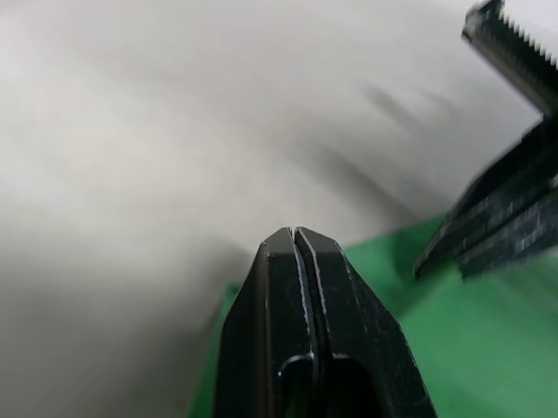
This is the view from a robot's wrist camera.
The image puts the spot at pixel column 178, row 235 at a depth of 0.12 m.
Looking at the spot at pixel column 526, row 251 and the spot at pixel column 214, row 129, the one further back is the spot at pixel column 214, row 129.
Of the spot at pixel column 361, row 84 and the spot at pixel column 418, row 282, the camera is closer to the spot at pixel column 418, row 282.
The distance from the camera to the spot at pixel column 300, row 263 comes out to 0.07 m.
The direct distance between the spot at pixel column 418, row 282 and the spot at pixel column 178, row 235 works out to 0.08 m.
Between the spot at pixel column 361, row 84 and the spot at pixel column 300, row 263, the distance is 0.15 m.
